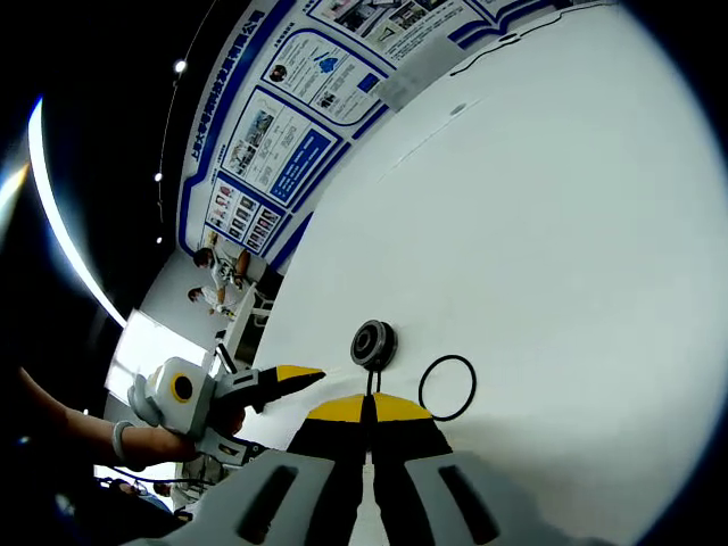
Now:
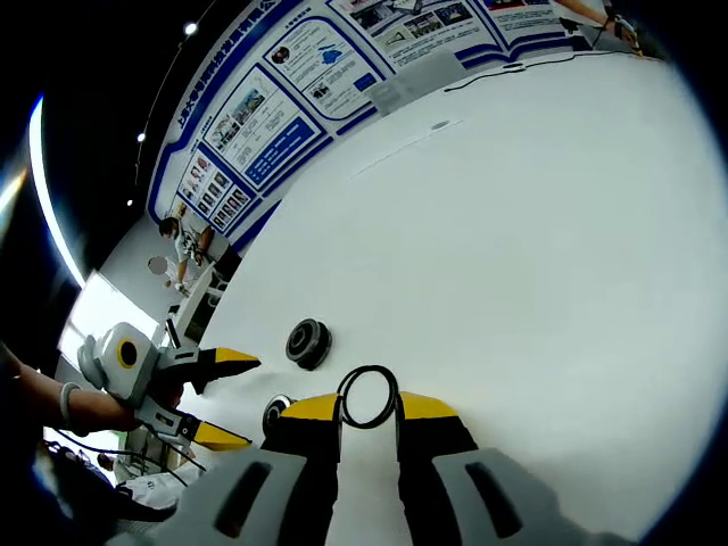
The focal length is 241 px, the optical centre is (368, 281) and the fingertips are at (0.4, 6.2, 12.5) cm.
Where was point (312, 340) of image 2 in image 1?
[379, 341]
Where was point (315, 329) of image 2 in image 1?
[380, 329]
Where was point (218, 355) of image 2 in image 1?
[280, 373]
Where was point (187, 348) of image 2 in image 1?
[244, 372]
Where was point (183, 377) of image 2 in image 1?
[243, 401]
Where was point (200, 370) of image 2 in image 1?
[261, 391]
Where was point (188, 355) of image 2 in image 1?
[247, 378]
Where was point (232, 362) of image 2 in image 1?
[295, 378]
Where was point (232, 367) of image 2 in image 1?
[296, 383]
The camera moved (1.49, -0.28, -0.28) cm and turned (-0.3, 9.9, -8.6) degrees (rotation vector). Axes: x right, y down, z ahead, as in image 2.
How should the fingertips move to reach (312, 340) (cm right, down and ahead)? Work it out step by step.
Same point in image 1: (379, 341)
Lens distortion: too large to triangulate
Estimated depth ≈ 19.0 cm
Right of the camera ≈ -4.6 cm
Down from the camera ≈ 4.9 cm
From the fingertips = (right, down, depth) - fingertips = (-4.6, 4.9, 19.0) - (0.4, 6.2, 12.5) = (-5.0, -1.3, 6.5) cm
Would the fingertips close on that exact spot? no
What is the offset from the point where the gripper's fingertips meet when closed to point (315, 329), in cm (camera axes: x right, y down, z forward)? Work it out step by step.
Same point in image 1: (380, 329)
Lens distortion: too large to triangulate
Estimated depth ≈ 19.8 cm
Right of the camera ≈ -4.5 cm
Down from the camera ≈ 4.1 cm
From the fingertips = (right, down, depth) - fingertips = (-4.5, 4.1, 19.8) - (0.4, 6.2, 12.5) = (-4.9, -2.1, 7.3) cm
Would the fingertips close on that exact spot? no
